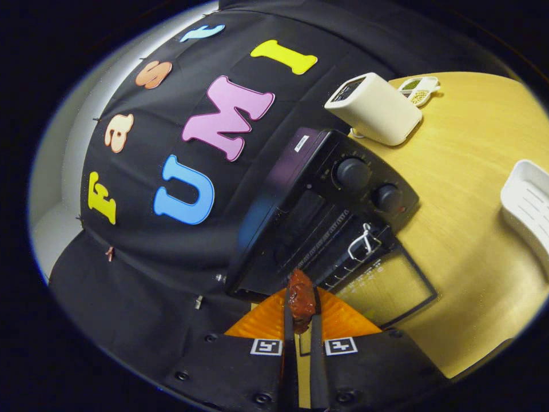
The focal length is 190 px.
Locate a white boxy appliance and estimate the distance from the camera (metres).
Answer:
[375, 107], 0.262 metres

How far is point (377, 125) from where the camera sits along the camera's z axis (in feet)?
0.954

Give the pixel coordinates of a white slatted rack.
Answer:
(540, 214)

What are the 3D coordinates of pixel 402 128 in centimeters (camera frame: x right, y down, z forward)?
(24.7, -18.3, 27.8)

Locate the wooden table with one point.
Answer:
[471,189]

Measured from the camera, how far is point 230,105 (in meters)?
0.659

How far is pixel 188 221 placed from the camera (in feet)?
2.836

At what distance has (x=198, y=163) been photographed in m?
0.757

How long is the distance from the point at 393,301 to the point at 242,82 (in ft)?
3.010

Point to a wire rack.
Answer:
[349,269]

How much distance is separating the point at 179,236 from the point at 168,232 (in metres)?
0.070

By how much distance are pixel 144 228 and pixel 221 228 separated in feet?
1.571

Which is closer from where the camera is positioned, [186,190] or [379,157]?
[379,157]

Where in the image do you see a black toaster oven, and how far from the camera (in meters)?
[328,189], 0.204 meters

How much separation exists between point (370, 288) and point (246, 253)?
206mm

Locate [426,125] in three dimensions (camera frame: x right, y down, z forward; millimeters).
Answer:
(303, -202, 256)

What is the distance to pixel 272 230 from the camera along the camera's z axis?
236mm

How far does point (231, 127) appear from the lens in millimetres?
705

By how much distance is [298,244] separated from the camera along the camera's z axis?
1.397 ft

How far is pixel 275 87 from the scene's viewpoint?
0.633 m

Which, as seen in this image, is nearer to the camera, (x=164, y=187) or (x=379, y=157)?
(x=379, y=157)

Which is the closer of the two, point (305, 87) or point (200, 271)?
point (305, 87)
